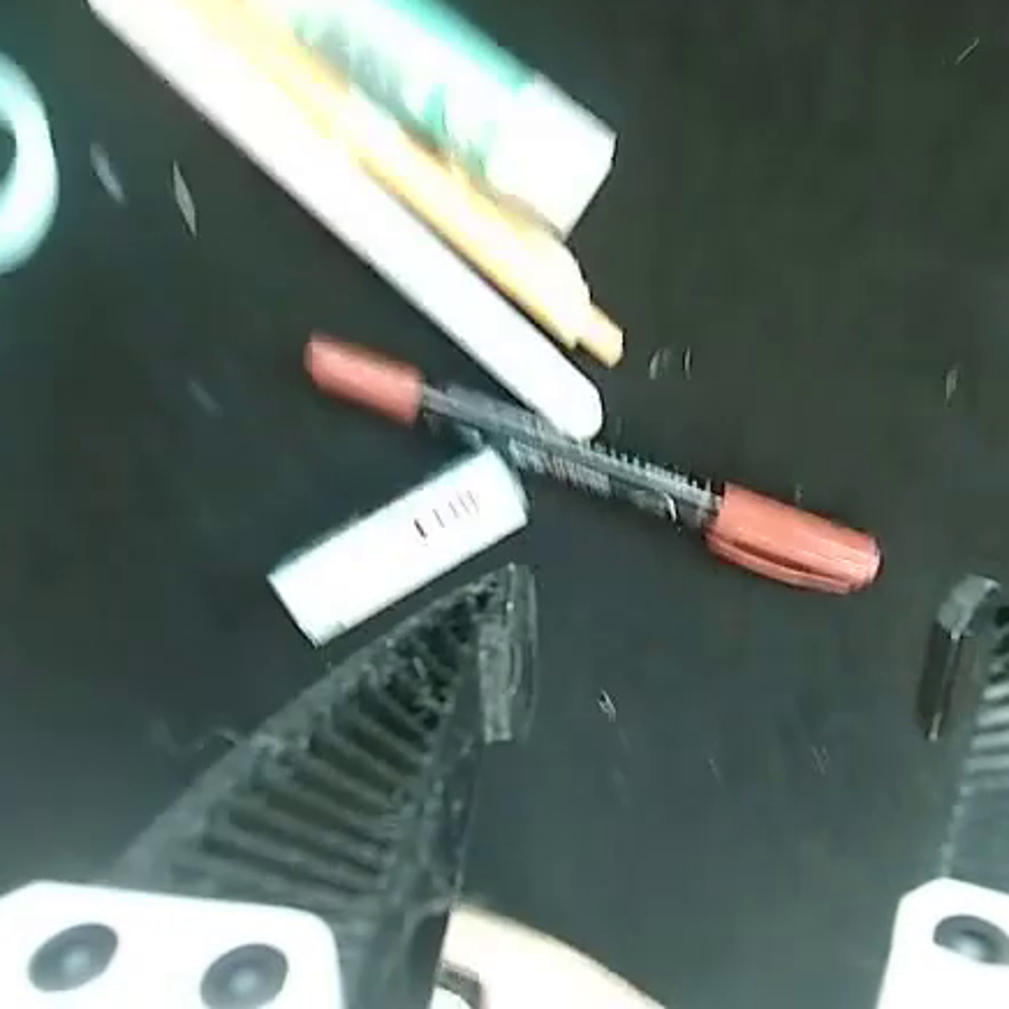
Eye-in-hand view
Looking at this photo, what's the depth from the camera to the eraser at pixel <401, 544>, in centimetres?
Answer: Roughly 24.9 cm.
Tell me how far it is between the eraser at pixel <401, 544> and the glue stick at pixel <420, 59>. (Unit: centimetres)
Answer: Around 11.4 cm, point to point.
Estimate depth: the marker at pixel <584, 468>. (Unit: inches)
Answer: Around 10.3 in.
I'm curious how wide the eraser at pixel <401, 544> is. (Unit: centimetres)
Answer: roughly 2.1 cm
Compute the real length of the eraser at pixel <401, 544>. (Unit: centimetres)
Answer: Best guess, 6.3 cm.
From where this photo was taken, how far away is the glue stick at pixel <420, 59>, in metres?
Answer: Approximately 0.244 m.
